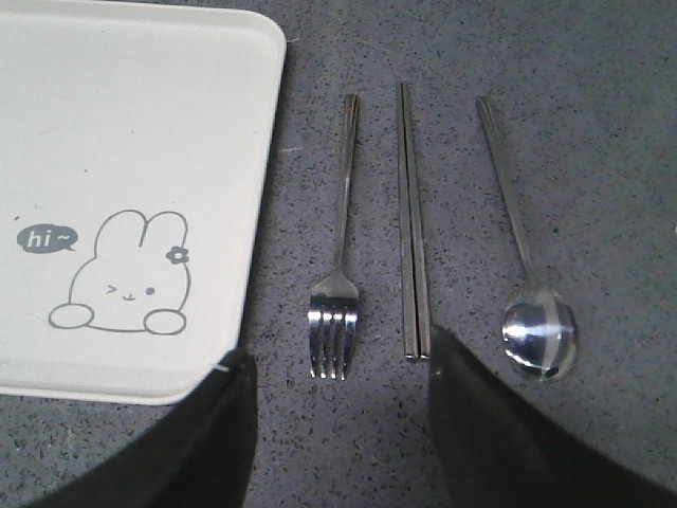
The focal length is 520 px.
Is the spot at (x=328, y=28) nearer the camera than the spot at (x=148, y=452), or is it the reverse?
(A) the spot at (x=328, y=28)
(B) the spot at (x=148, y=452)
B
Give me the depth of the spot at (x=319, y=236).
(A) 0.16 metres
(B) 0.29 metres
(C) 0.52 metres
B
For the spot at (x=609, y=122) and the spot at (x=319, y=324), which is farther from the camera?
(A) the spot at (x=319, y=324)
(B) the spot at (x=609, y=122)
B
Which of these two is further from the camera: the spot at (x=278, y=167), the spot at (x=91, y=319)?
(A) the spot at (x=278, y=167)
(B) the spot at (x=91, y=319)
A
Say how far the spot at (x=148, y=452) is from the spot at (x=319, y=324).
(A) 0.18 metres
(B) 0.28 metres
(C) 0.08 metres
(D) 0.12 metres
A
If you stretched a string from the spot at (x=609, y=122) straight to the spot at (x=328, y=28), how long would it be?
(A) 0.42 metres
(B) 0.20 metres
B
